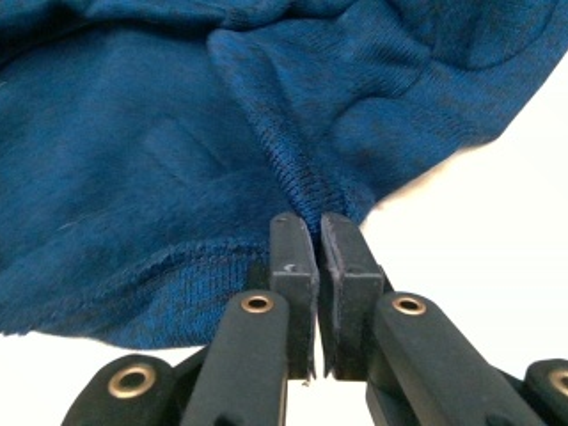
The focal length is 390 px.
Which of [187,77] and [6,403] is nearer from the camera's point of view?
[6,403]

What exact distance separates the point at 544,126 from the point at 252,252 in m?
0.134

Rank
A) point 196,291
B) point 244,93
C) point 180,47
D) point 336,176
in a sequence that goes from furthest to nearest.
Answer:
1. point 180,47
2. point 244,93
3. point 336,176
4. point 196,291

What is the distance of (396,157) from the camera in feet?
0.504

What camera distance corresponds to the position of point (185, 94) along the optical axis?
0.178m

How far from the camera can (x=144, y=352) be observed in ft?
0.371

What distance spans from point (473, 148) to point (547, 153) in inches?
1.12

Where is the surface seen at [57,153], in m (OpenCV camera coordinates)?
(-0.101, -0.027, 0.169)

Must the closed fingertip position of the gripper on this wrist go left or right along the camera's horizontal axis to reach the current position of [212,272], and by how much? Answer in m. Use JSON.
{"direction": "left", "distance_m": 0.028}

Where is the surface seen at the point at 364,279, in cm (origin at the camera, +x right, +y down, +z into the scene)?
(1.6, 1.3, 7.6)

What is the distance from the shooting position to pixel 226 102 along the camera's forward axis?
6.82 inches

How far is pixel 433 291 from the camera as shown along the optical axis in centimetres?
13.9

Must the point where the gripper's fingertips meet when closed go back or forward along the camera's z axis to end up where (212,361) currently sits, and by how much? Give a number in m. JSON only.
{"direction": "back", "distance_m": 0.054}

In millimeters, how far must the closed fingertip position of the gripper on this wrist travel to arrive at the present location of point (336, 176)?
40

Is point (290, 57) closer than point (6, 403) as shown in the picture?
No

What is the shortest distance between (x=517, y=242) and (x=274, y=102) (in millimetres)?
108

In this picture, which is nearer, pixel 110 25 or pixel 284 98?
pixel 284 98

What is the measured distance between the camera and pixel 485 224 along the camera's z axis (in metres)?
0.148

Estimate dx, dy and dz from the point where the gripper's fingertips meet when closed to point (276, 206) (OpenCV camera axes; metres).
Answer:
(-0.008, -0.009, 0.026)

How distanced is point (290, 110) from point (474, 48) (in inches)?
3.50

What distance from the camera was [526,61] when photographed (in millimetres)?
171

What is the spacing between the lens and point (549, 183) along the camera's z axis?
15.3cm

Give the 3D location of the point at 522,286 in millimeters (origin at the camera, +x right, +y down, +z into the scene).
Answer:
(83, 26, 137)

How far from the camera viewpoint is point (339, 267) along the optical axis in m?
0.080

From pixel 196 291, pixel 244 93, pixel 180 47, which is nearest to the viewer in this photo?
pixel 196 291

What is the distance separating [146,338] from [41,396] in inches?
2.13

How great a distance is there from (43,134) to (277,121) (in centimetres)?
11.3
